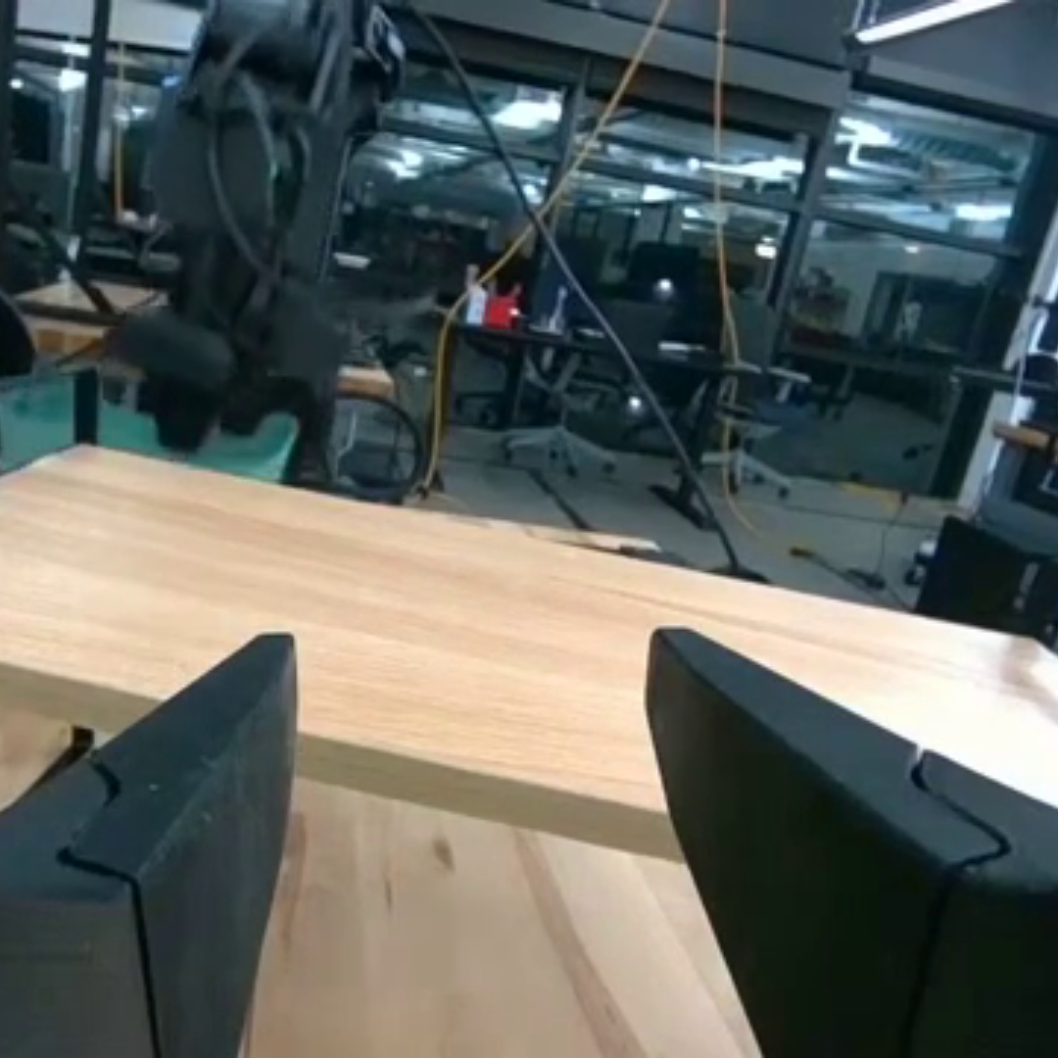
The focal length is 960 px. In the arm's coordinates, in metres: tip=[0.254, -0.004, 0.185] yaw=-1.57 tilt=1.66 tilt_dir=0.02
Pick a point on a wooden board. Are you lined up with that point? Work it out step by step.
Wooden board: at (66, 589)
Spot straight below the gripper: below the picture
Gap right in the picture ~ -0.099 m
Gap up in the picture ~ 0.156 m
Picture right, in the arm's axes = (cos(yaw), sin(yaw)) = (cos(-1.57), sin(-1.57)) = (0.001, -1.000)
Picture up, in the arm's axes = (-sin(yaw), cos(yaw)) = (1.000, 0.001)
Move = gap right * picture right + gap up * picture up = -0.099 * (0.001, -1.000) + 0.156 * (1.000, 0.001) = (0.156, 0.099) m
New position = tip + move = (0.254, -0.004) + (0.156, 0.099) = (0.410, 0.095) m
Distance to move = sqrt(0.156**2 + 0.099**2) = 0.185 m
Lined up (within 0.02 m)? 0.185 >= 0.02, so no
